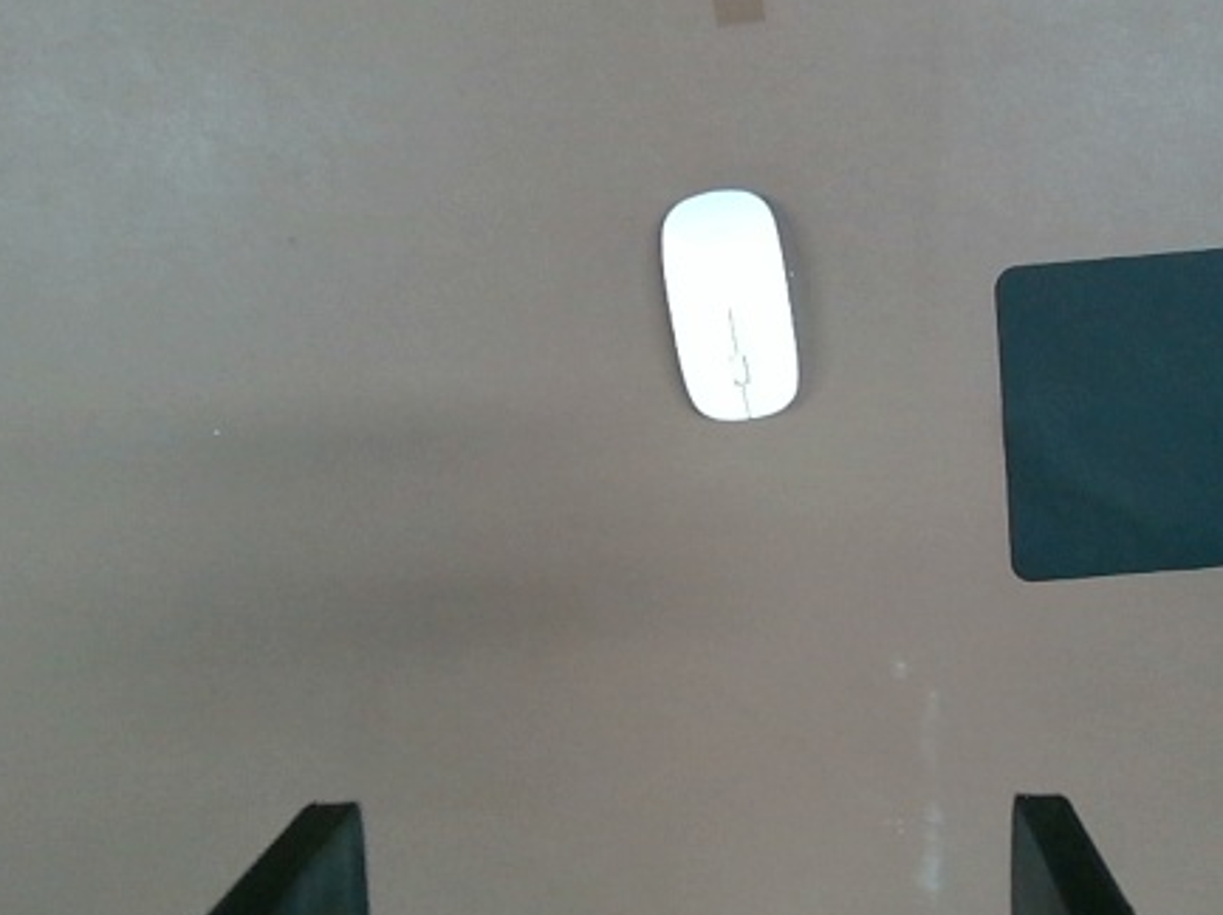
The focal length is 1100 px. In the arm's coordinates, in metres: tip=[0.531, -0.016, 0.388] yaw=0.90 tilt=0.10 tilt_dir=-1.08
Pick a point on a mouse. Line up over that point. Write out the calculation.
Mouse: at (718, 235)
Where the gripper would land: (772, 392)
Gap right in the image ≈ -0.024 m
Gap up in the image ≈ 0.077 m
Image right, in the arm's axes = (cos(yaw), sin(yaw)) = (cos(0.90), sin(0.90)) = (0.622, 0.783)
Image up, in the arm's axes = (-sin(yaw), cos(yaw)) = (-0.783, 0.622)
Move = gap right × image right + gap up × image up = -0.024 × (0.622, 0.783) + 0.077 × (-0.783, 0.622) = (-0.075, 0.029) m
Goal = tip + move = (0.531, -0.016) + (-0.075, 0.029) = (0.456, 0.013) m
Distance to move = √((-0.075)² + 0.029²) = 0.080 m
Lined up already (within 0.02 m)? 0.080 ≥ 0.02, so no
